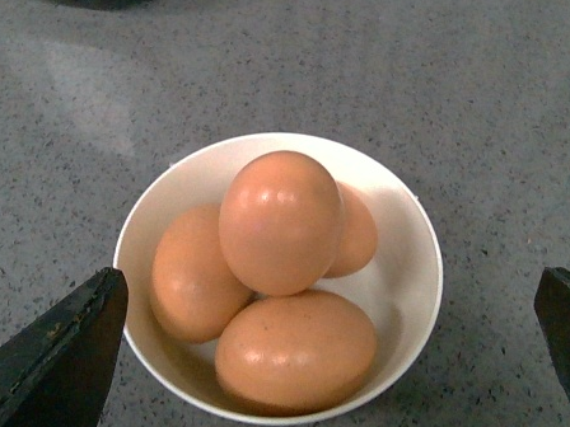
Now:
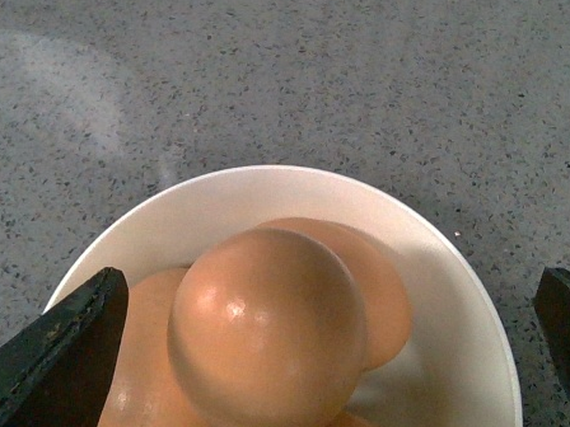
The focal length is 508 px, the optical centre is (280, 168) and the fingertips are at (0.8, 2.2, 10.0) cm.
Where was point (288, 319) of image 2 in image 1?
[296, 202]
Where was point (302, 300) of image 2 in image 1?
[304, 191]
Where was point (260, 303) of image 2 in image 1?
[279, 192]
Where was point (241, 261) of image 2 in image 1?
[266, 169]
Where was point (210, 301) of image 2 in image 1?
[247, 194]
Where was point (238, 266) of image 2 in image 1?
[265, 172]
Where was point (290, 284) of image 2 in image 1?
[298, 182]
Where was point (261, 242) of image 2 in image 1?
[280, 157]
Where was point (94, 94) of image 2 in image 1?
[137, 90]
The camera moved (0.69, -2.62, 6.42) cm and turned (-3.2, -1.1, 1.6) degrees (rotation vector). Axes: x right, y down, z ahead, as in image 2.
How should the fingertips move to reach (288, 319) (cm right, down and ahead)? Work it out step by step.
Same point in image 1: (296, 202)
Lens distortion: small
Without the rotation = (296, 202) rotated by (3.2, 1.1, -1.6) degrees = (306, 173)
Parallax in y = 173 - 319 = -146 px
Pixels from centre = 173 - 168 = 5 px
Depth = (focal length * move down - pixels from centre * move ahead) / parallax = (508 * (-2.62) - 5 * 6.42) / (-146) = (-1330.96 - 32.1) / (-146) = -1363.06 / (-146) = 9.3 cm
Right of the camera = (x - centre x) * depth / focal length = (288 - 280) * 9.3 / 508 = 0.1 cm
Down from the camera = (y - centre y) * depth / focal length = (319 - 168) * 9.3 / 508 = 2.8 cm
Offset = (right, down, depth) - fingertips = (0.1, 2.8, 9.3) - (0.8, 2.2, 10.0) = (-0.7, 0.6, -0.7) cm
Between the fingers? yes
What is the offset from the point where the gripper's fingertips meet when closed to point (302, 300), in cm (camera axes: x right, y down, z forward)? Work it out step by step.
Same point in image 1: (304, 191)
Lens distortion: small
Without the rotation = (304, 191) rotated by (3.2, 1.1, -1.6) degrees = (314, 162)
Parallax in y = 162 - 300 = -138 px
Pixels from centre = 162 - 168 = -6 px
Depth = (focal length * move down - pixels from centre * move ahead) / parallax = (508 * (-2.62) - (-6) * 6.42) / (-138) = (-1330.96 - (-38.52)) / (-138) = -1292.44 / (-138) = 9.4 cm
Right of the camera = (x - centre x) * depth / focal length = (302 - 280) * 9.4 / 508 = 0.4 cm
Down from the camera = (y - centre y) * depth / focal length = (300 - 168) * 9.4 / 508 = 2.4 cm
Offset = (right, down, depth) - fingertips = (0.4, 2.4, 9.4) - (0.8, 2.2, 10.0) = (-0.4, 0.2, -0.6) cm
Between the fingers? yes
